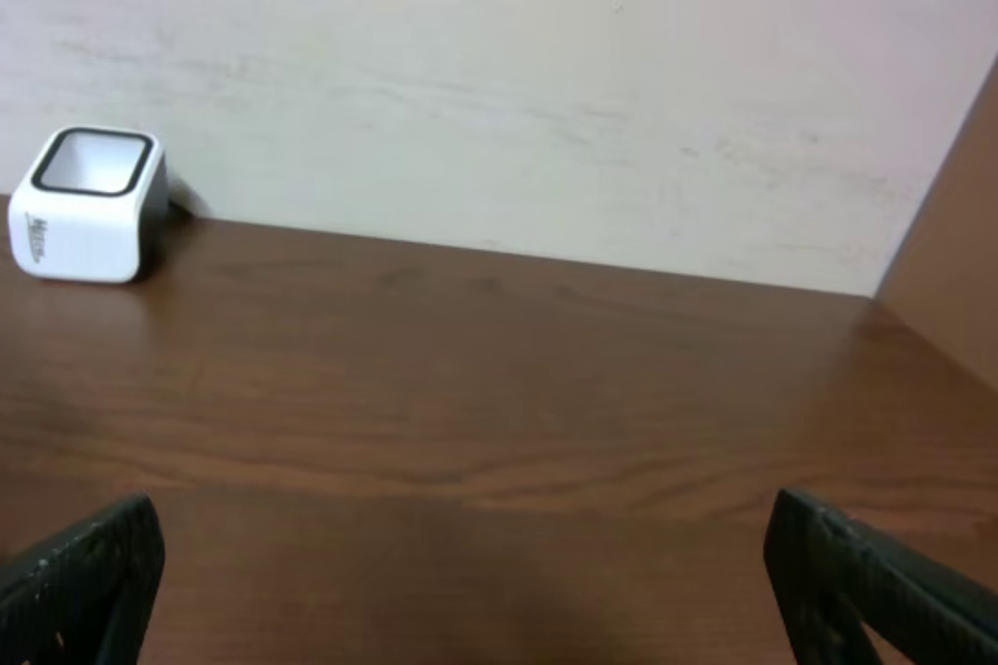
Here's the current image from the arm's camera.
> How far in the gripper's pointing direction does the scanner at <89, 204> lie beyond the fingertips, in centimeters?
35.2
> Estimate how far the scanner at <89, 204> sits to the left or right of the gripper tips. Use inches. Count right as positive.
-10.5
